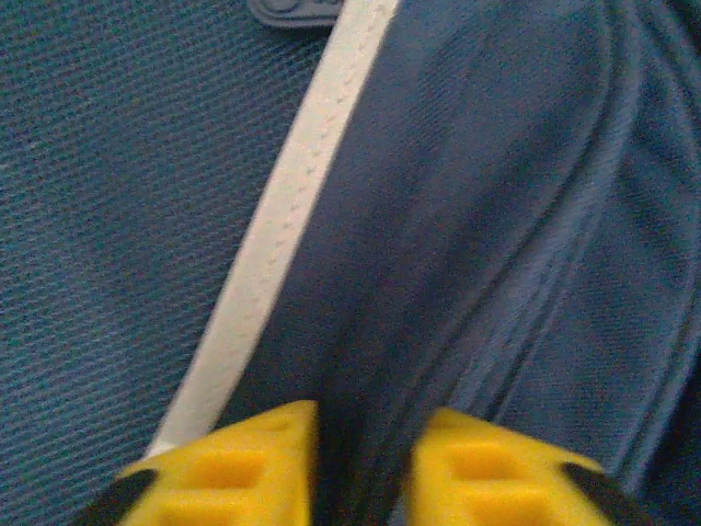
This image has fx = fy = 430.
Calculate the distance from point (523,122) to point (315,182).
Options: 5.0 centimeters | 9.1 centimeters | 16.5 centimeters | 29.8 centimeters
5.0 centimeters
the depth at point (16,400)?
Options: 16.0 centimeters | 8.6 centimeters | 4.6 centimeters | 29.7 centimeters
8.6 centimeters
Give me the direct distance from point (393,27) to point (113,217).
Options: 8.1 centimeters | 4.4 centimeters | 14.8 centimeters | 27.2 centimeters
8.1 centimeters
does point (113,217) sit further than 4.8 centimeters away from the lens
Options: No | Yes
Yes
